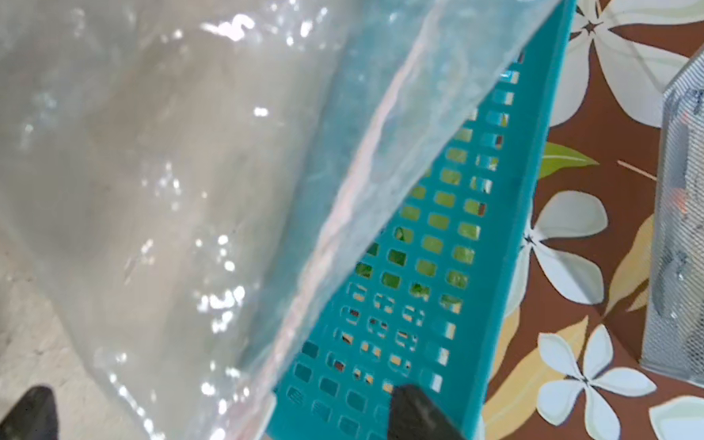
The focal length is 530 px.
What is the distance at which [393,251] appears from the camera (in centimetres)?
27.5

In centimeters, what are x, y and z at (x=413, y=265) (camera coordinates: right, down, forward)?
(2.6, 1.8, 26.8)

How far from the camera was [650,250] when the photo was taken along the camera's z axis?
574 millimetres

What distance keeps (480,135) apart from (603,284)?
39.8 centimetres

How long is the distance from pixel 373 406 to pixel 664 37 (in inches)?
21.76

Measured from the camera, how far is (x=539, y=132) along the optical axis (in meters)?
0.26

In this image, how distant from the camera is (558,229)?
0.62 metres

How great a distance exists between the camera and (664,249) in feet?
1.83

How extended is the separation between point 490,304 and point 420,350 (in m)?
0.04

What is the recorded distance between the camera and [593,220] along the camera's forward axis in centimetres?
62.0

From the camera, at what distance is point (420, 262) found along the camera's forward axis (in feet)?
0.88

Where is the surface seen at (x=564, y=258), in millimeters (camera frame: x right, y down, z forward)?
(206, 29, 620)

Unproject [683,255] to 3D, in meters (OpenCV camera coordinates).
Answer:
(0.279, 0.021, 0.557)

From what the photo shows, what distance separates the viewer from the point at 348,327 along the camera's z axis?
0.27m

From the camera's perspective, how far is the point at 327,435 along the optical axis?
266 mm
